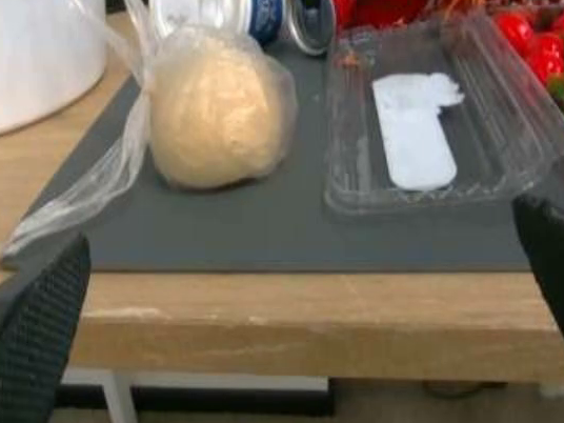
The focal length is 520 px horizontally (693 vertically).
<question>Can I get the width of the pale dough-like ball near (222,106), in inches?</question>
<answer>Roughly 3.2 inches.</answer>
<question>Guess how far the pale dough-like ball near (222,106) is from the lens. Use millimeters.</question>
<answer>Roughly 273 millimeters.</answer>
